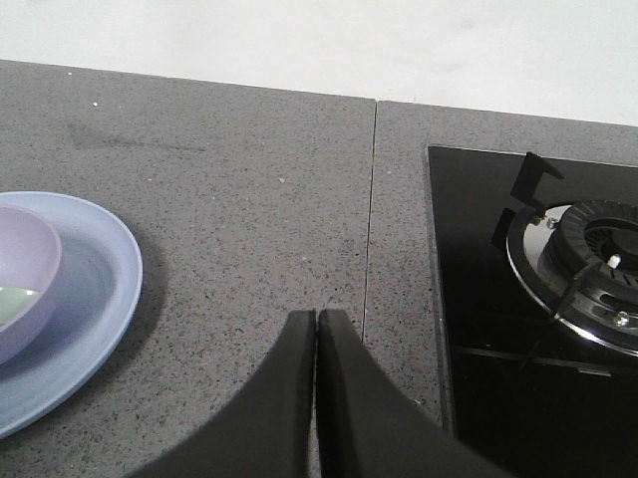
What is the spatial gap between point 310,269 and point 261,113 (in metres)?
0.263

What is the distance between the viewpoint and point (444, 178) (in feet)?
1.677

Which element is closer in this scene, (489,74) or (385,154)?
(385,154)

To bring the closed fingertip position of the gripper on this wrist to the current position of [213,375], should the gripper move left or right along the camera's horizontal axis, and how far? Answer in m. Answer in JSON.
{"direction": "left", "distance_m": 0.071}

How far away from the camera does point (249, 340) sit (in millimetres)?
353

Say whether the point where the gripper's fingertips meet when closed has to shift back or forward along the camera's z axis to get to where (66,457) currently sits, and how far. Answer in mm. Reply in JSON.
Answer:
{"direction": "forward", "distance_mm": 165}

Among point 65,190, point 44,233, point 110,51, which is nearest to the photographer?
point 44,233

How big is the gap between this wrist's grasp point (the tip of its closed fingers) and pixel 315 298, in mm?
266

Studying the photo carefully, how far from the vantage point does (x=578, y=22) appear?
22.58 inches

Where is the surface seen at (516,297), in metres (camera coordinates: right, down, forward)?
(0.156, 0.058, 0.393)

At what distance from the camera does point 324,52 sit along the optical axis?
0.622 meters

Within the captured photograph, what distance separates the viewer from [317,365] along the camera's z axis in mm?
100

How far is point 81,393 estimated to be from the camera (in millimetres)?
315

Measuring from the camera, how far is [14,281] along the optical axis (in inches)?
14.54

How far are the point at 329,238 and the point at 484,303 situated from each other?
0.456 feet

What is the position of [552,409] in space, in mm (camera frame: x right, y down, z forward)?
(151, 121, 323)

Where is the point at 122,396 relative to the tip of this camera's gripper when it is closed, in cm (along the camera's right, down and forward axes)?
(-12.5, 8.0, 19.5)

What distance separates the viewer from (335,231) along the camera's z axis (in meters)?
0.444

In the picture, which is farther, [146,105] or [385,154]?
[146,105]

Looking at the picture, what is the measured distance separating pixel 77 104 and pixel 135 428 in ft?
1.425

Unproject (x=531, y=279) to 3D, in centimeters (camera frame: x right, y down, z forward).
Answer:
(17.1, 4.5, 39.9)

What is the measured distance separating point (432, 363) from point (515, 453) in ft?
0.240

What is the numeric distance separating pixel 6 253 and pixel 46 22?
0.378 m

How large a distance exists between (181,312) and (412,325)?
17.2cm

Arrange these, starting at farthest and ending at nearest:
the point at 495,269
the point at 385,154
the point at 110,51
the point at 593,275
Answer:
the point at 110,51 > the point at 385,154 > the point at 495,269 > the point at 593,275

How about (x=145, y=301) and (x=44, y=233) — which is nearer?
(x=44, y=233)

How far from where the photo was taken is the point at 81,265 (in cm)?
38.7
